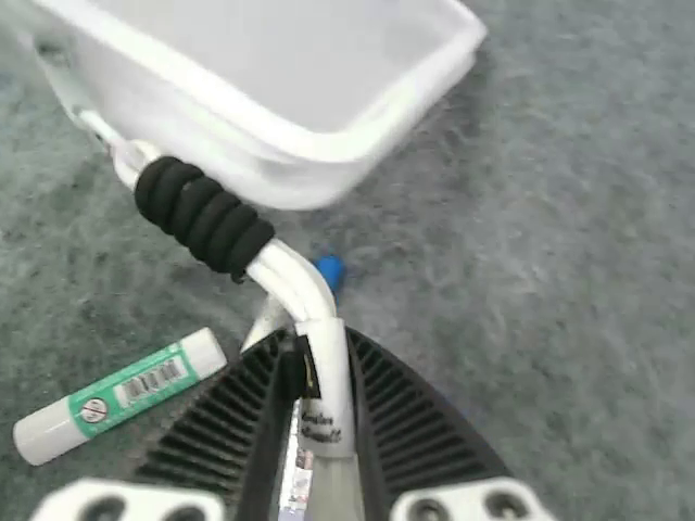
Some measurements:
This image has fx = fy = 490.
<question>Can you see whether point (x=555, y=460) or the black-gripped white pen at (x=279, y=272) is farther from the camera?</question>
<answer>point (x=555, y=460)</answer>
